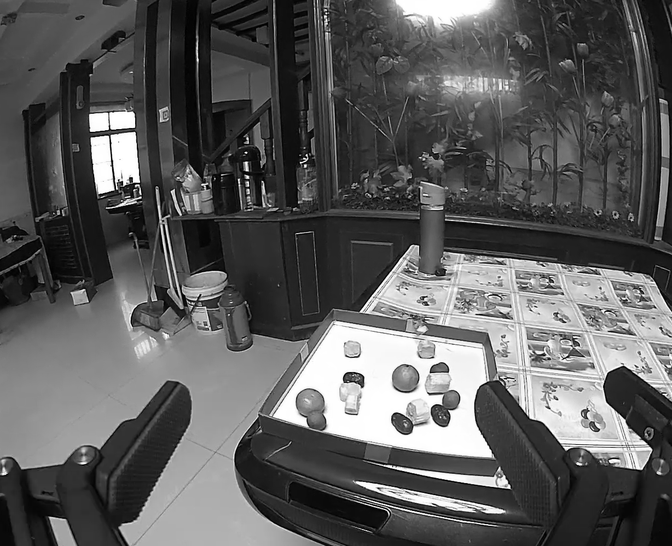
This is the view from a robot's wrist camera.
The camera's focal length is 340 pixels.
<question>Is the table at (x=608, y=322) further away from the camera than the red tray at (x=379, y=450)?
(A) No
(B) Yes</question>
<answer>B</answer>
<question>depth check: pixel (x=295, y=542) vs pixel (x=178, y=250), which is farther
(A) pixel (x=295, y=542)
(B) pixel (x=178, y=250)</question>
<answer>B</answer>
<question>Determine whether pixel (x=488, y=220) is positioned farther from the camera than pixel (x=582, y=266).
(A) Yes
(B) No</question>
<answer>A</answer>
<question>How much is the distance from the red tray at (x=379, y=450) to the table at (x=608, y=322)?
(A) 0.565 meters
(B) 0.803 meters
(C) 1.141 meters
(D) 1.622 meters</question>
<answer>A</answer>
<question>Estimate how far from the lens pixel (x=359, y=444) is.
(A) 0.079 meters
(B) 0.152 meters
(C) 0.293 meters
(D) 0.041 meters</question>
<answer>C</answer>
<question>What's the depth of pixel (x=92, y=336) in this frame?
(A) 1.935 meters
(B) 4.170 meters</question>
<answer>A</answer>
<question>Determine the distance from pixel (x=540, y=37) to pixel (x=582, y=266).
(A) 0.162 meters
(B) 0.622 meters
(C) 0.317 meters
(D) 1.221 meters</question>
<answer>D</answer>
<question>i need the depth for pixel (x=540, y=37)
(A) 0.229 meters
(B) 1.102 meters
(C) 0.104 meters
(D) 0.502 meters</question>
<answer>B</answer>
